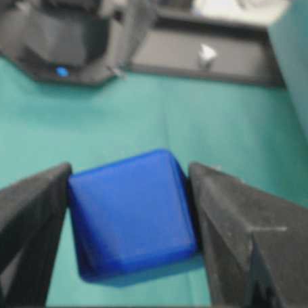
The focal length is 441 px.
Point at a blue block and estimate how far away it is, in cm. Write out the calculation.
Pixel: (132, 214)
Edges: (72, 232), (192, 206)
Size in the image = sqrt((192 - 72)^2 + (232 - 206)^2) = 123 px
Physical size: about 3.8 cm
Distance from the camera = focal length * physical size / size in the image = 441 * 3.8 / 123 = 13.6 cm
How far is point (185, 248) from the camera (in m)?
0.13
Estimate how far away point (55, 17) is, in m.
0.50
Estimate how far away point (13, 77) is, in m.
0.55
